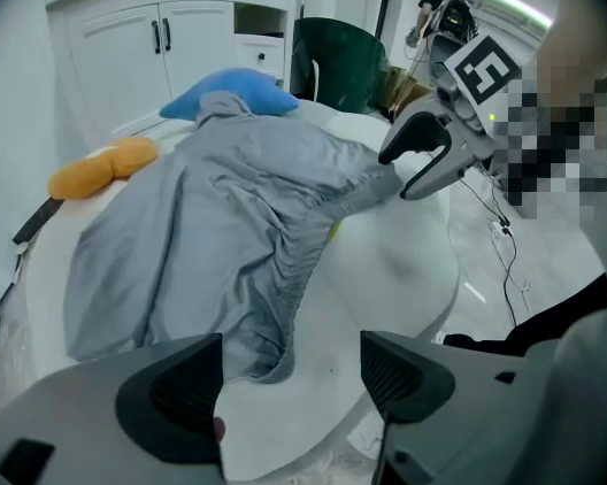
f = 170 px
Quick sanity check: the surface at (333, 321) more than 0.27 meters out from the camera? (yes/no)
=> No
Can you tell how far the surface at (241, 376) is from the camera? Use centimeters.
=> 11.0
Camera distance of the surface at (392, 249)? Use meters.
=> 0.193
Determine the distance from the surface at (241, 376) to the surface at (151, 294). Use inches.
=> 4.3
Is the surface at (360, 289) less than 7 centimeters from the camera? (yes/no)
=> No
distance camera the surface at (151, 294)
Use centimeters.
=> 12.5
